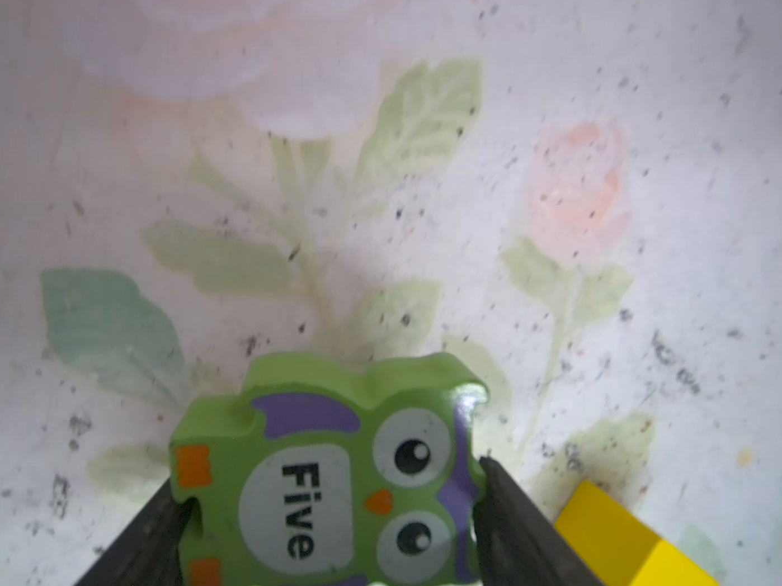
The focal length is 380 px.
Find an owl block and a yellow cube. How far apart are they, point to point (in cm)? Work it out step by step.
Owl block: at (328, 471), depth ≈ 8.0 cm
Yellow cube: at (660, 585), depth ≈ 11.8 cm
Difference across the image ≈ 11.5 cm
Depth difference = 11.8 - 8.0 = 3.8 cm
Total distance = sqrt(difference across the image^2 + depth difference^2) = sqrt(11.5^2 + 3.8^2) = 12.1 cm
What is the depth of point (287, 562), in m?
0.082
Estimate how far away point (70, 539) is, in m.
0.117
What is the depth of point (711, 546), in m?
0.156
